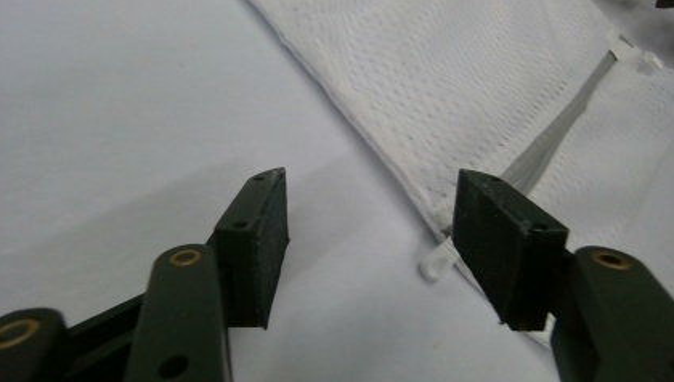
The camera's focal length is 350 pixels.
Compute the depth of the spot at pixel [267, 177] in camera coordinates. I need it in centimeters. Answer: ~9.8 cm
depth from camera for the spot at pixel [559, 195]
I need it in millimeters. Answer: ~196 mm
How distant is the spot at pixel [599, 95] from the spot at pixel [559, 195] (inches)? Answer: ~4.4 in
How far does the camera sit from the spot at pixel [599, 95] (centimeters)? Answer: ~25.2 cm
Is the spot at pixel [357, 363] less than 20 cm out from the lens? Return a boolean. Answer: True
